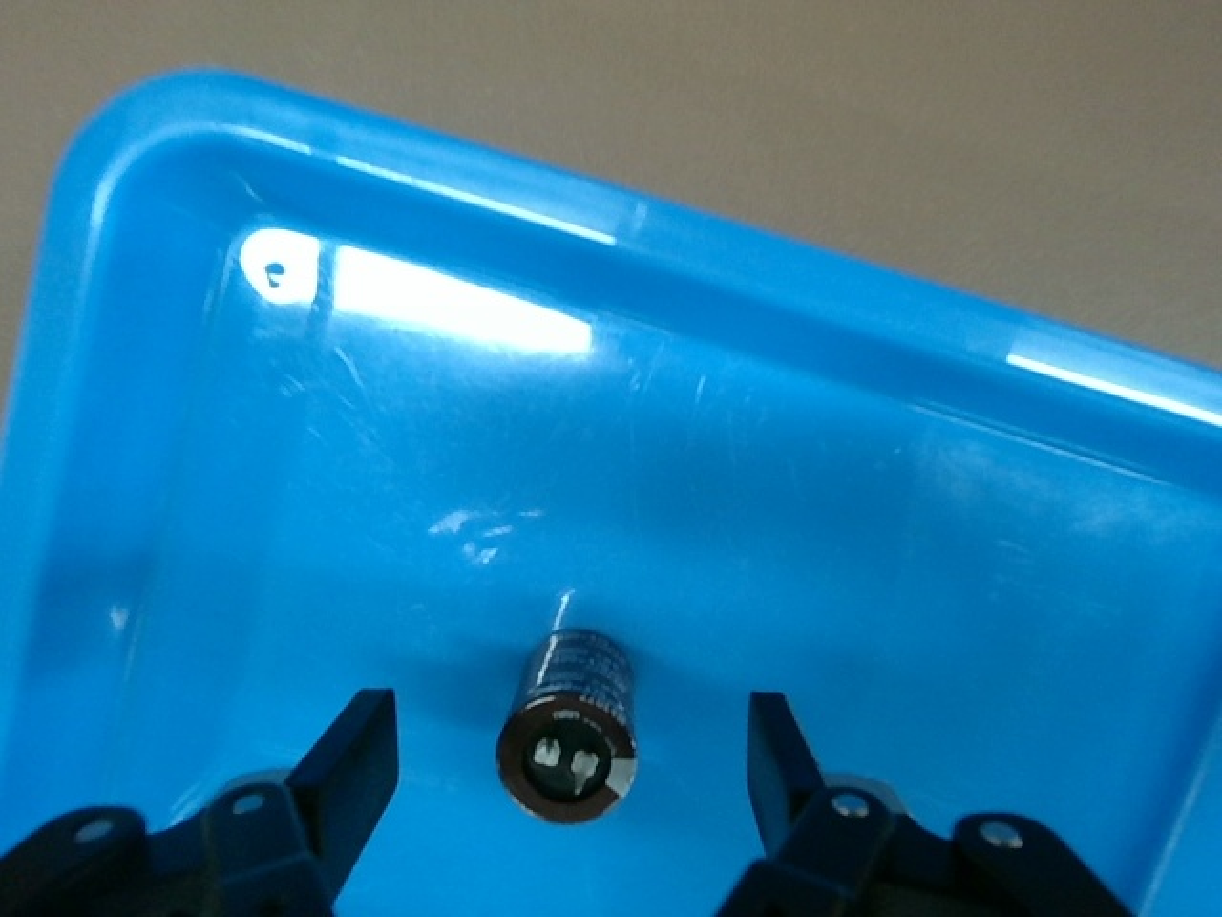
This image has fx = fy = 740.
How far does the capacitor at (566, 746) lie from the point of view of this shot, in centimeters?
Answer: 15.6 centimeters
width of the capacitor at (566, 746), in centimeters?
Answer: 2.7 centimeters
